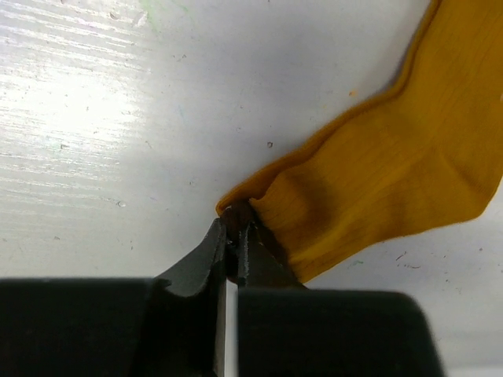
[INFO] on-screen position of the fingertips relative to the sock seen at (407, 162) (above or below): below
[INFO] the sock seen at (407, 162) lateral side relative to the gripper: right
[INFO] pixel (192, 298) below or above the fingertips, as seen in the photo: below
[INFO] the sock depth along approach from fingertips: 26 millimeters
